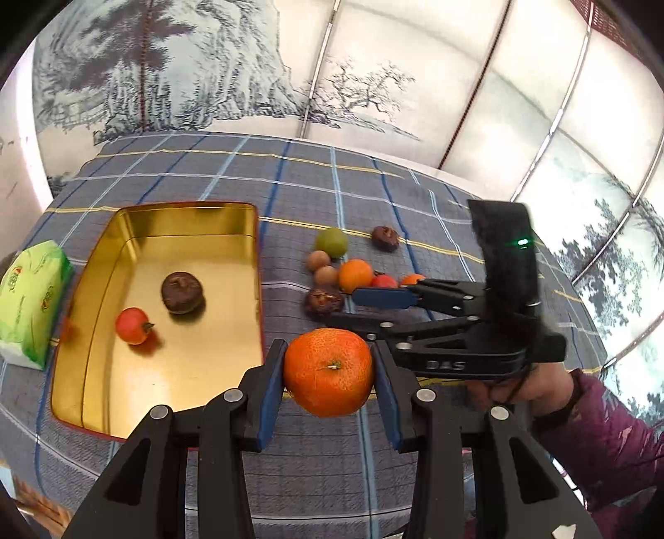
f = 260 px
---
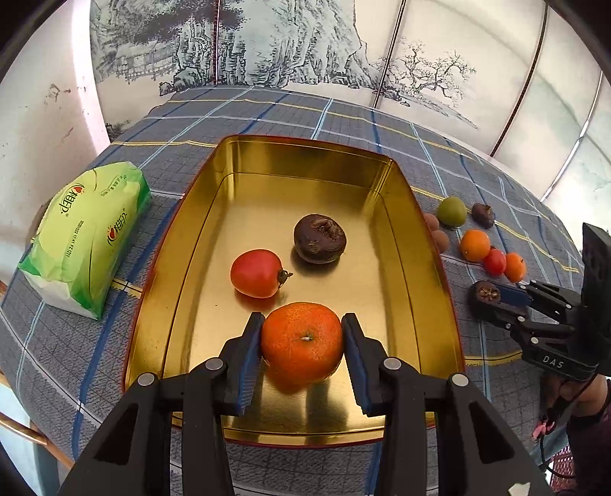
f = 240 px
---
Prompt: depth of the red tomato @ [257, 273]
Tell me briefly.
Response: Looks like 14 centimetres.

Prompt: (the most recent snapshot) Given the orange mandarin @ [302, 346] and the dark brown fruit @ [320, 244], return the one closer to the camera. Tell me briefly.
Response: Going with the orange mandarin.

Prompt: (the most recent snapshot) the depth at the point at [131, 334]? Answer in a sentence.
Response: The point at [131, 334] sits about 9 centimetres away.

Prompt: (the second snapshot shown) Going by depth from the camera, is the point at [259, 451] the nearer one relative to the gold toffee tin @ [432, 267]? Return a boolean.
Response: true

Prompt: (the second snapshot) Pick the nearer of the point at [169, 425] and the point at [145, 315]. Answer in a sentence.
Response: The point at [169, 425] is closer to the camera.

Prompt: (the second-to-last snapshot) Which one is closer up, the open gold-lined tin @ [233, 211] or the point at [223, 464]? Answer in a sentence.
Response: The point at [223, 464] is closer.

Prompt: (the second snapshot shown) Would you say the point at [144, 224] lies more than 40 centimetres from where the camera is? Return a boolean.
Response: false

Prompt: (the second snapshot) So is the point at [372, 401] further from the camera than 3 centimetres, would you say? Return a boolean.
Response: true

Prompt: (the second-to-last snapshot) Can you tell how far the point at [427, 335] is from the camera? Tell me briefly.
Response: Depth: 15 centimetres.

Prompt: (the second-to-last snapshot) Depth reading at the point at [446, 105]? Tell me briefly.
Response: Roughly 61 centimetres from the viewpoint.

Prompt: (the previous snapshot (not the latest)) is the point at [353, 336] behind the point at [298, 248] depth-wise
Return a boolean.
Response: false

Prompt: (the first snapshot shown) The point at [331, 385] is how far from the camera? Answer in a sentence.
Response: I'd estimate 9 centimetres.

